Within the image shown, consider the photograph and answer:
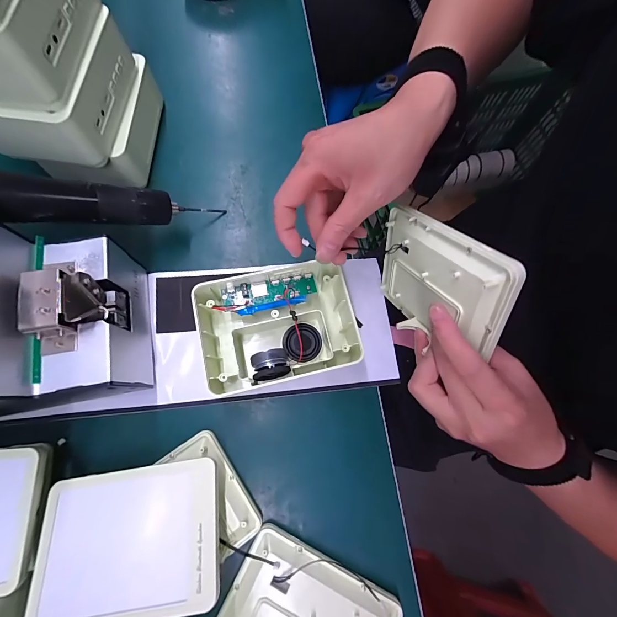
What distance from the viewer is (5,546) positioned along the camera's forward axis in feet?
0.818

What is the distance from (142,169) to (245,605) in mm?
426

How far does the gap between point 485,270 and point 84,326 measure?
0.297 m

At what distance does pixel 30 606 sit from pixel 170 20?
0.695m

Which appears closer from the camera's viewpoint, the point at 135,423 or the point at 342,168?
the point at 342,168

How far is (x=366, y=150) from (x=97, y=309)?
235 millimetres

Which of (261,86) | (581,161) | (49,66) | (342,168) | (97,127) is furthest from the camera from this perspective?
(261,86)

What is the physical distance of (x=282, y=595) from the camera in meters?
0.255

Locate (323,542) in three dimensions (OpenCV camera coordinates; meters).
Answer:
(0.013, 0.213, 0.285)

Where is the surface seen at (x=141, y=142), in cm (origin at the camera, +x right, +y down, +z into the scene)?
(-18.5, -18.3, 34.6)

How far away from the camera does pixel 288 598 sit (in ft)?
0.833

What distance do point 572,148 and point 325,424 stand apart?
1.297ft

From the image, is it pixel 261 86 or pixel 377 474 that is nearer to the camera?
pixel 377 474

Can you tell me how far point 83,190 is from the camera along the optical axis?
0.268 meters

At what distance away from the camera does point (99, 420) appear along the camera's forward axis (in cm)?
29.7

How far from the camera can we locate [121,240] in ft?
1.144

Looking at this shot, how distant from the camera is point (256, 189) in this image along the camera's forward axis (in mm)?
377

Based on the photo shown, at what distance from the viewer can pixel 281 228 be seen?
0.813ft

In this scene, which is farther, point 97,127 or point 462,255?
point 97,127

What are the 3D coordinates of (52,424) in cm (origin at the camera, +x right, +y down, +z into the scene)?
(-24.2, 10.9, 29.7)

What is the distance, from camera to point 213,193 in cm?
37.3

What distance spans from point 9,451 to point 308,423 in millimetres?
252

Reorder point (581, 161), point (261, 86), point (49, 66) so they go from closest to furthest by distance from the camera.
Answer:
point (49, 66) → point (581, 161) → point (261, 86)
